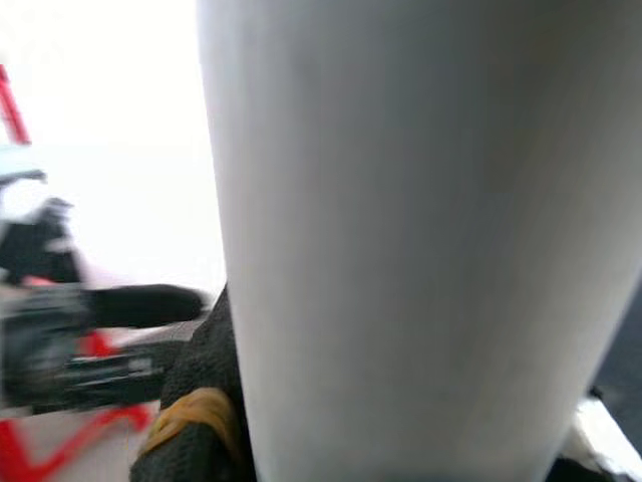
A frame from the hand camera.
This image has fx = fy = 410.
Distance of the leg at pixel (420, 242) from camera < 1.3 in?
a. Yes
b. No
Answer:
b
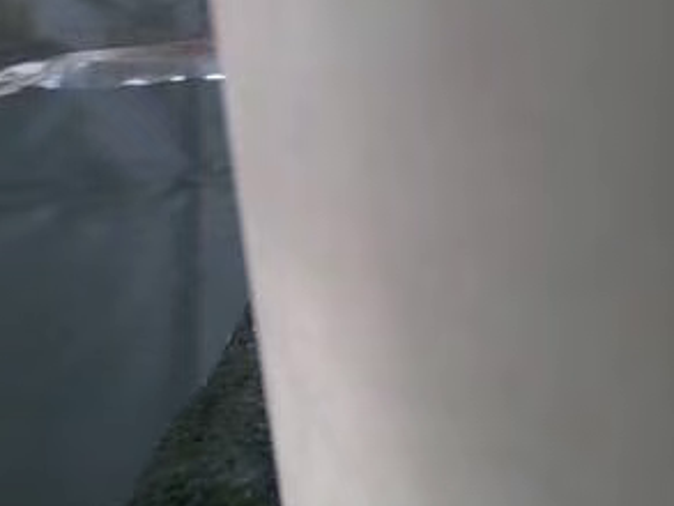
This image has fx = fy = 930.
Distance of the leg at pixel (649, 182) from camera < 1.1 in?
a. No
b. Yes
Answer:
a
